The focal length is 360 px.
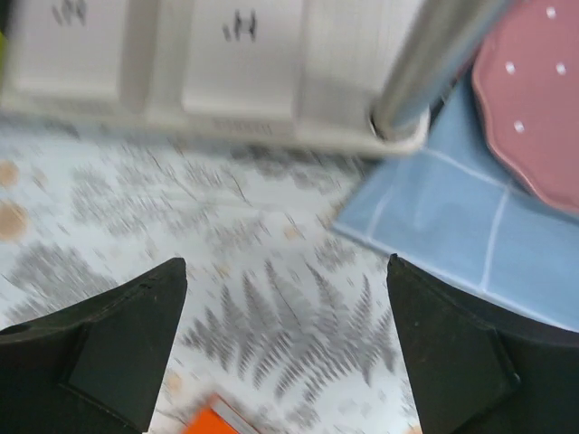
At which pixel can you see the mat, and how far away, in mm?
(434, 227), 250 mm

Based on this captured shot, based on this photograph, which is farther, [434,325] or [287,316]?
[287,316]

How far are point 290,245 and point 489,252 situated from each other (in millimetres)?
140

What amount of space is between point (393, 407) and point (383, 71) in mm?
225

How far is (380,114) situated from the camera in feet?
0.620

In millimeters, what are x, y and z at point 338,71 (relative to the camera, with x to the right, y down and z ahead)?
(28, -86, 205)

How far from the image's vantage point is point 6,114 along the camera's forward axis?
28.4 cm

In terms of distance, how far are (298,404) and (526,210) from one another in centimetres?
21.6

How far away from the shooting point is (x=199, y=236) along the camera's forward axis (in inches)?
10.56

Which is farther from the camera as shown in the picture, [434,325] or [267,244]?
[267,244]

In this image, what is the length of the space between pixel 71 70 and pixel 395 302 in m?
0.194

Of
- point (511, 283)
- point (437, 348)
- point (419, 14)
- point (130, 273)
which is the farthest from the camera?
point (130, 273)

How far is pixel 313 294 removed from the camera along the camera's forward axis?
0.261 meters

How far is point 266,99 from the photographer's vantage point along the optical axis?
17.3 centimetres

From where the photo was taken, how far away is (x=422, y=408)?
0.363 feet

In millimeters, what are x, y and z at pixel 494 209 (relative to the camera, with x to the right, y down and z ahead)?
(147, -8, 253)

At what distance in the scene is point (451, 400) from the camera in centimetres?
9.1

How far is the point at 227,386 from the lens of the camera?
258mm
